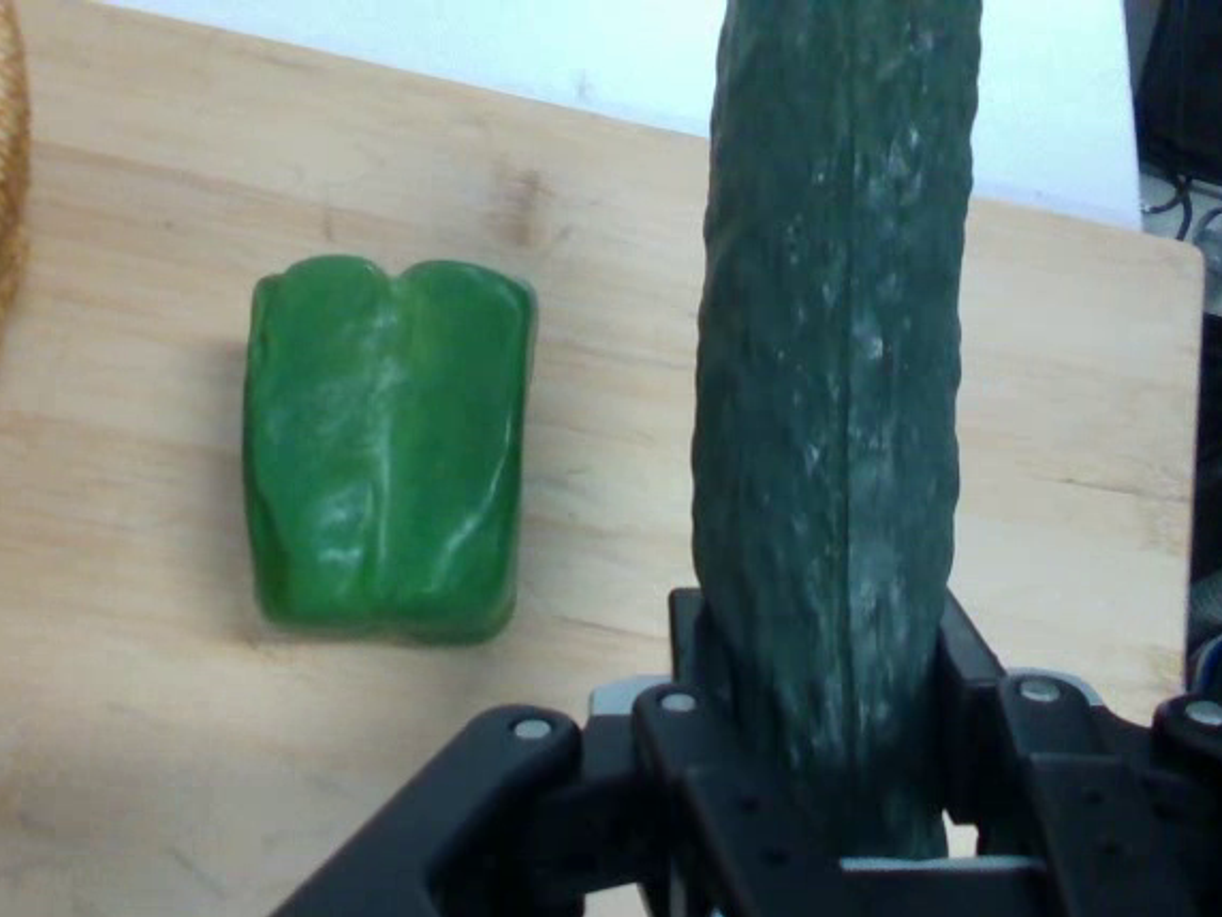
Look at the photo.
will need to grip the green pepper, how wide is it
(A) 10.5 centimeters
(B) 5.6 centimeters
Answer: B
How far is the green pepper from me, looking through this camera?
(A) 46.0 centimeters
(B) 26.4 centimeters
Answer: B
